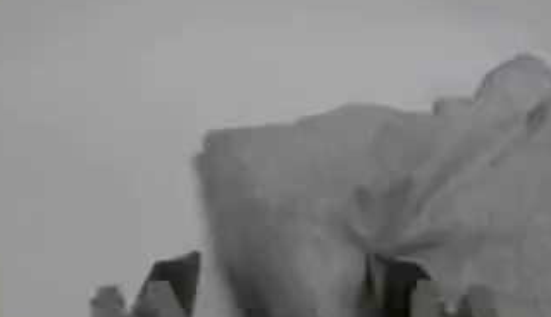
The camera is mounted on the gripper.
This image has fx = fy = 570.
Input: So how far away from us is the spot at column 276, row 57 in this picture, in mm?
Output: 376 mm
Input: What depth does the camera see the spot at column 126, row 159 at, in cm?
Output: 27.0 cm
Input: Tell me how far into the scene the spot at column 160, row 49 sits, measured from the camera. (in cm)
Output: 35.9 cm
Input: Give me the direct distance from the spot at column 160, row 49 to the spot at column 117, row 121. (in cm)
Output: 8.5 cm
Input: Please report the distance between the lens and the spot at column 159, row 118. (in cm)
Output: 30.0 cm
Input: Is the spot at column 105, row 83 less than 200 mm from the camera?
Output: No
